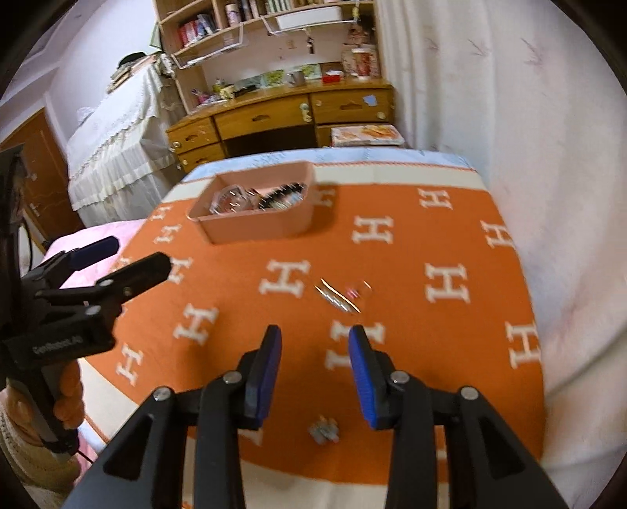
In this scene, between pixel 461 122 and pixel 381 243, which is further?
pixel 461 122

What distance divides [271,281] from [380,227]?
0.146m

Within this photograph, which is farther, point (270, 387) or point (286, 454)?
point (286, 454)

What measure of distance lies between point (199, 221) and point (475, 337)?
345 millimetres

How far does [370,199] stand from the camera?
12.83 inches

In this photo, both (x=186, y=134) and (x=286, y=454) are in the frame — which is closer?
(x=286, y=454)

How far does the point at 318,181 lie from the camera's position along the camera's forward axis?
379mm

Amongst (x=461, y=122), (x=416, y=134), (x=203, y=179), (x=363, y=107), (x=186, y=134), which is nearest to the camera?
(x=461, y=122)

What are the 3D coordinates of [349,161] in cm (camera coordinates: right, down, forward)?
(6.6, -20.2, 41.3)

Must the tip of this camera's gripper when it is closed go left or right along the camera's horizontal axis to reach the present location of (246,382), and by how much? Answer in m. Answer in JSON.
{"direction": "left", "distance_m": 0.025}

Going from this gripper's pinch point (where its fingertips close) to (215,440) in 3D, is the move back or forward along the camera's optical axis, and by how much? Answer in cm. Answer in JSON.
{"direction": "back", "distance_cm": 8.0}

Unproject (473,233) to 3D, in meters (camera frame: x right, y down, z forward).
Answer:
(0.201, -0.046, 0.254)

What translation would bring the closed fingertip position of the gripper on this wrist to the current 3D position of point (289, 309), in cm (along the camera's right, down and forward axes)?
(-2.6, 0.3, 10.5)

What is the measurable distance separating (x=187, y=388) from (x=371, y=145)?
2.701 feet

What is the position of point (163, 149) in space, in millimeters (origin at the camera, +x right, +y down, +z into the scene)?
(-920, -731, 1107)

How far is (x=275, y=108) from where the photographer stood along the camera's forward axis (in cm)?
89.3

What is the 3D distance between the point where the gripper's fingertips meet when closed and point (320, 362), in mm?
79

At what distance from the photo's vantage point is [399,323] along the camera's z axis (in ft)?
0.670

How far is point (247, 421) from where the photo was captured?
0.211ft

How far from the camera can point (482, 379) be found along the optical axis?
153mm

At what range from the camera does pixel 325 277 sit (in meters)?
0.252

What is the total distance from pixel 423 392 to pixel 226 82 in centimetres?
182.8

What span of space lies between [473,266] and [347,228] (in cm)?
16.1

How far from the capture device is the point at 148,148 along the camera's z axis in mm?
1017

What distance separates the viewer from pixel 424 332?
194 mm

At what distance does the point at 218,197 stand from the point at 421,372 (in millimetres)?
358

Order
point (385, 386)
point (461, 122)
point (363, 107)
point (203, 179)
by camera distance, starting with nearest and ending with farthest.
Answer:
point (385, 386)
point (461, 122)
point (203, 179)
point (363, 107)
